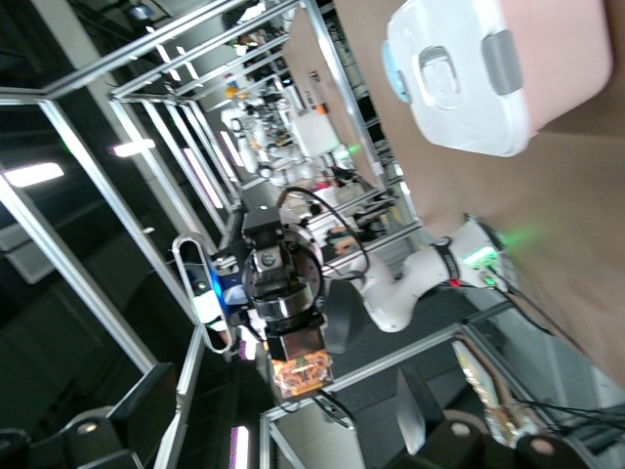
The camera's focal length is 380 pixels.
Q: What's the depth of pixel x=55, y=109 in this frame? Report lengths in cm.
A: Around 144.4 cm
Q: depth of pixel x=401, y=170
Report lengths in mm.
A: Around 1729 mm
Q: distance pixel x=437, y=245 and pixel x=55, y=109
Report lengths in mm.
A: Around 1492 mm
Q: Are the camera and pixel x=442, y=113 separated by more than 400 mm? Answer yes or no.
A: Yes
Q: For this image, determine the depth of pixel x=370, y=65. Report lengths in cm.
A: Around 143.3 cm
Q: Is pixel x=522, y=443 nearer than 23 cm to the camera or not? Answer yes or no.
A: Yes
